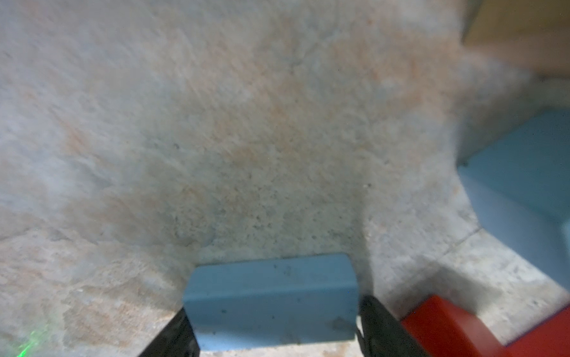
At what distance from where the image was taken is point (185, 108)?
0.063 metres

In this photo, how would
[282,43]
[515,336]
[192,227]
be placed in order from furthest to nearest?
[515,336], [192,227], [282,43]

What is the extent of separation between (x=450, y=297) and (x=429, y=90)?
8.4 centimetres

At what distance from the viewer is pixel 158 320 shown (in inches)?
3.86

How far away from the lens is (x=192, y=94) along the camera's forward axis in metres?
0.062

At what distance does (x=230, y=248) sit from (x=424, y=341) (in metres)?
0.085

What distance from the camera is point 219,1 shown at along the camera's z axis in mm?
54

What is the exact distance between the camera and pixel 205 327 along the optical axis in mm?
77

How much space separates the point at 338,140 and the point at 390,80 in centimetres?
2.0

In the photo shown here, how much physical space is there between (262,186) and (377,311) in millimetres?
63

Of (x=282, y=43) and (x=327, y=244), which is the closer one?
(x=282, y=43)

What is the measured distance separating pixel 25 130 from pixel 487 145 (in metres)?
0.144

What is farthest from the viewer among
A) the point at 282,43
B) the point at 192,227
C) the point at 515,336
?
the point at 515,336

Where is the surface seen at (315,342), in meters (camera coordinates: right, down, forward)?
(0.012, 0.059, 0.082)

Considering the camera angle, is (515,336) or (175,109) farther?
(515,336)

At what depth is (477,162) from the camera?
2.63 inches

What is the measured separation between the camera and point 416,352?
0.065 m

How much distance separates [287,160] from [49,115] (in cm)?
7.4

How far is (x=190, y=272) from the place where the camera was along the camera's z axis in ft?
0.286

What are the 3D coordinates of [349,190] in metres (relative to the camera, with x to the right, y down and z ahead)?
(0.022, 0.004, 0.074)

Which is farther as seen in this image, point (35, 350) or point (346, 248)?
point (35, 350)

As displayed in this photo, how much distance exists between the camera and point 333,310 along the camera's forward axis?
0.075 meters

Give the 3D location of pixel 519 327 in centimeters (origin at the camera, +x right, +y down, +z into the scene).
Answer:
(10.9, 6.5, 10.2)
